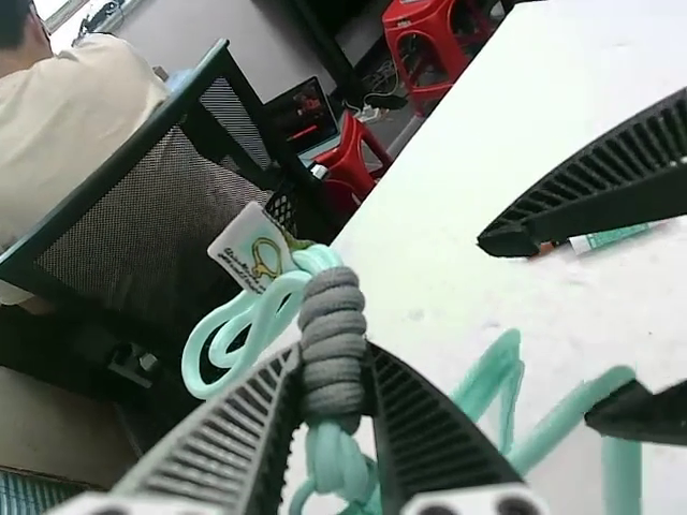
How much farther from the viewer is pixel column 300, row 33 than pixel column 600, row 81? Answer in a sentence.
The depth gap between pixel column 600, row 81 and the farther pixel column 300, row 33 is 1.77 metres.
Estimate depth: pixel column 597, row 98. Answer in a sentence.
From where the picture was taken, pixel column 597, row 98 is about 0.54 metres away.
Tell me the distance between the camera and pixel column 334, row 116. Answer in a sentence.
The distance between the lens and pixel column 334, row 116 is 1.49 metres.
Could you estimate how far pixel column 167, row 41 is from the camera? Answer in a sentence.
The picture puts pixel column 167, row 41 at a depth of 2.05 metres.
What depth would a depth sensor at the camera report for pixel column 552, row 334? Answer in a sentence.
The camera sees pixel column 552, row 334 at a depth of 0.41 metres.
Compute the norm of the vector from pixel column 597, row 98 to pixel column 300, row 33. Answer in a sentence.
The distance from pixel column 597, row 98 to pixel column 300, row 33 is 2.06 metres.
